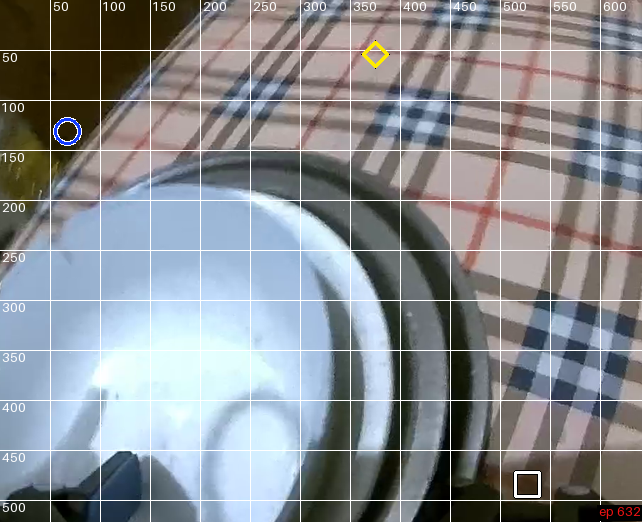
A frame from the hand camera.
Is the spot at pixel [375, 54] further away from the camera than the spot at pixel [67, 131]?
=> no
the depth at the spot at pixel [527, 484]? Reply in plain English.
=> The distance between the lens and the spot at pixel [527, 484] is 16.5 centimetres.
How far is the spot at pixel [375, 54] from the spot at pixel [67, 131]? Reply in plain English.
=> Measured point to point, the spot at pixel [375, 54] and the spot at pixel [67, 131] are 99.5 centimetres apart.
